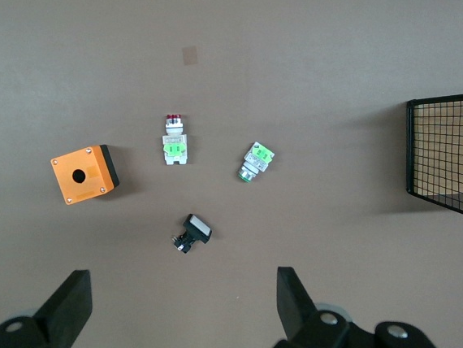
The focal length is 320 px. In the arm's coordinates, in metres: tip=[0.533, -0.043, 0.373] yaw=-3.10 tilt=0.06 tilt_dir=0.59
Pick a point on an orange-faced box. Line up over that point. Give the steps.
Orange-faced box: at (84, 172)
Going straight down, the gripper lands at: (211, 165)
Error right in the image ≈ -0.195 m
Error up in the image ≈ 0.001 m
Image right, in the arm's axes = (cos(yaw), sin(yaw)) = (cos(-3.10), sin(-3.10)) = (-0.999, -0.042)
Image up, in the arm's axes = (-sin(yaw), cos(yaw)) = (0.042, -0.999)
Move = error right × image right + error up × image up = -0.195 × (-0.999, -0.042) + 0.001 × (0.042, -0.999) = (0.195, 0.007) m
New position = tip + move = (0.533, -0.043) + (0.195, 0.007) = (0.728, -0.036) m
Length of the move = √(0.195² + 0.007²) = 0.195 m
Lined up before the move (within 0.02 m)? 0.195 ≥ 0.02, so no
